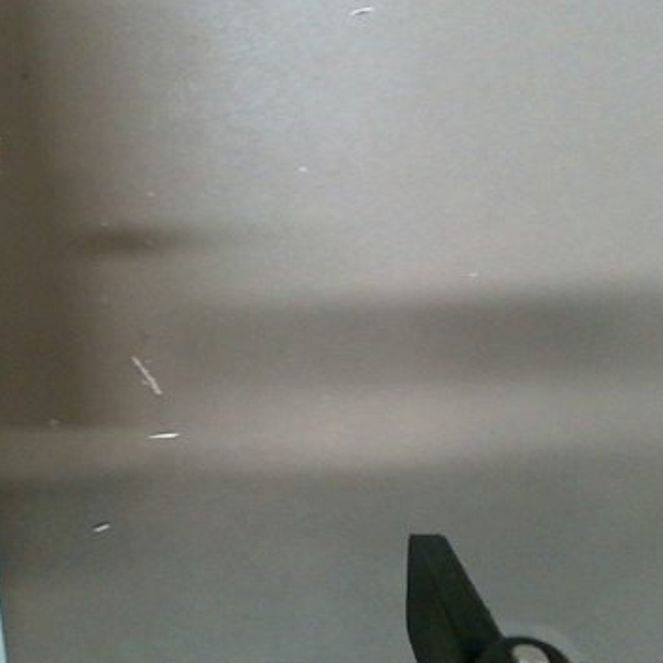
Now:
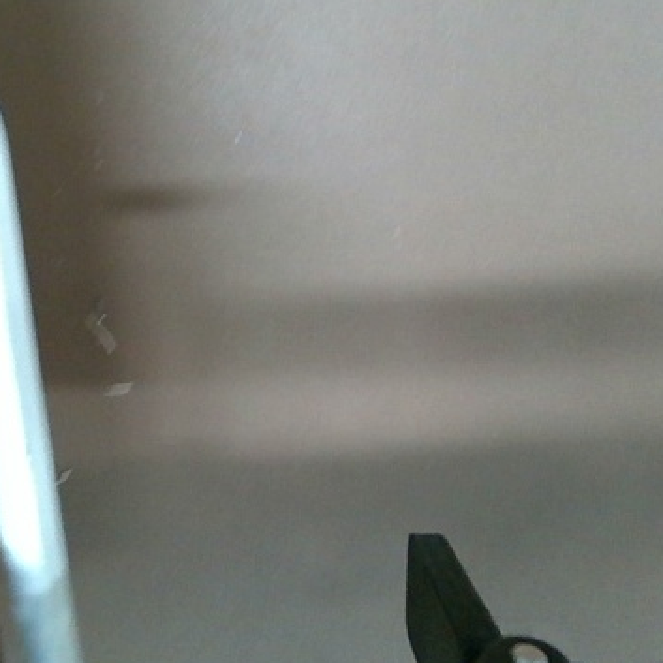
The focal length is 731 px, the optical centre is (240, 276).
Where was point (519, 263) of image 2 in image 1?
[606, 306]
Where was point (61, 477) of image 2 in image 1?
[101, 527]
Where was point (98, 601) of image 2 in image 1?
[138, 659]
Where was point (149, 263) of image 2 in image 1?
[202, 300]
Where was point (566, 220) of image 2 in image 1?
[659, 261]
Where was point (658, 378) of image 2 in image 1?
out of view
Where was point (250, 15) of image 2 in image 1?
[319, 36]
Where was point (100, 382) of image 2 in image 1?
[146, 426]
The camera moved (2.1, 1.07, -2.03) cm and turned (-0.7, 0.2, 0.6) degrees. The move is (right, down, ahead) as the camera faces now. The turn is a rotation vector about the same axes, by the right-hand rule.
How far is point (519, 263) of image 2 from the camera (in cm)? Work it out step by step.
Same point in image 1: (606, 306)
Lens distortion: small
Without the rotation = (606, 306) rotated by (0.7, -0.2, -0.6) degrees = (603, 293)
Parallax in x = 603 - 519 = 84 px
Pixels from centre = 603 - 240 = 363 px
Depth = (focal length * move right - pixels from centre * move ahead) / parallax = (731 * 2.1 - 363 * (-2.03)) / 84 = (1535.1 - (-736.89)) / 84 = 2271.99 / 84 = 27.0 cm
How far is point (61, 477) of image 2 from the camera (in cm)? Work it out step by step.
Same point in image 1: (101, 527)
Lens distortion: small
Without the rotation = (101, 527) rotated by (0.7, -0.2, -0.6) degrees = (102, 519)
Parallax in y = 519 - 477 = 42 px
Pixels from centre = 519 - 276 = 243 px
Depth = (focal length * move down - pixels from centre * move ahead) / parallax = (731 * 1.07 - 243 * (-2.03)) / 42 = (782.17 - (-493.29)) / 42 = 1275.46 / 42 = 30.4 cm
